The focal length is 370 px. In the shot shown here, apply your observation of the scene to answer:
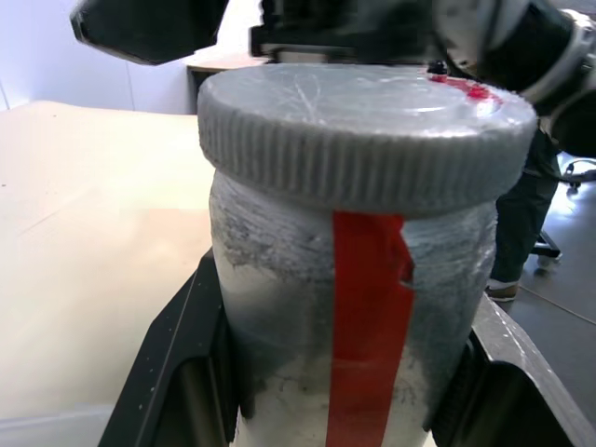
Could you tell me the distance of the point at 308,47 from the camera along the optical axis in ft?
0.375

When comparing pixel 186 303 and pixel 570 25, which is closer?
pixel 186 303

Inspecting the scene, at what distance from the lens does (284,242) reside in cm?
5.4

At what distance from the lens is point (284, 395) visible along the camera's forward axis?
61mm

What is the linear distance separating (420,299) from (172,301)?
0.043 m

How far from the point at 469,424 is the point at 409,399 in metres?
0.012

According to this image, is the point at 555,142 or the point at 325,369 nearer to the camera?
the point at 325,369

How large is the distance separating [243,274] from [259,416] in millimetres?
30

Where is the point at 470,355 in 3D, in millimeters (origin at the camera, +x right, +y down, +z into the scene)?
(29, 22, 61)

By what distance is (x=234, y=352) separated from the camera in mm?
65

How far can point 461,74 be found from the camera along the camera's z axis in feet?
0.766

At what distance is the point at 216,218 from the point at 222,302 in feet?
0.052

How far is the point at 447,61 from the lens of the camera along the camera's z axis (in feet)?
0.729

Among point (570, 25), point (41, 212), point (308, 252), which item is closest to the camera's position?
point (308, 252)

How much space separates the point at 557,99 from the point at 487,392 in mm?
246

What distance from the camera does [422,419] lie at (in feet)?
0.212

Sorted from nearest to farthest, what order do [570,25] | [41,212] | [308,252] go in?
[308,252] → [570,25] → [41,212]

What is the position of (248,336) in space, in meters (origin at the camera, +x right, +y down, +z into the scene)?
(-0.008, 0.019, 0.060)

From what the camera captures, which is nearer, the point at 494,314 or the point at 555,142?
the point at 494,314

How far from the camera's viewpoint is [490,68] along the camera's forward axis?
0.226 metres

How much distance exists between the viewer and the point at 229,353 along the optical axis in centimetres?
6.5

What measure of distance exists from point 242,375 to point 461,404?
38mm

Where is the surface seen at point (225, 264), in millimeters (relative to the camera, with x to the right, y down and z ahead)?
(-12, 7, 59)
